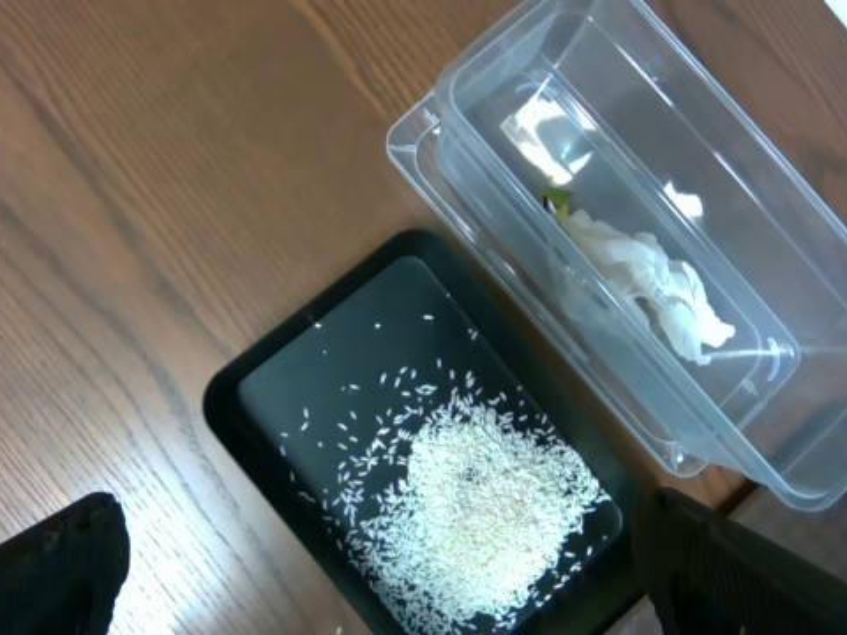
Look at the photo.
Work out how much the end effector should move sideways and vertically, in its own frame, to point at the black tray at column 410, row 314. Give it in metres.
Right by 0.023 meters, down by 0.102 meters.
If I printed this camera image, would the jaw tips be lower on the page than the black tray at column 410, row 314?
Yes.
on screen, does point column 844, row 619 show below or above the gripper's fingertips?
Below.
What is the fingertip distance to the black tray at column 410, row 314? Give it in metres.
~0.308 meters.
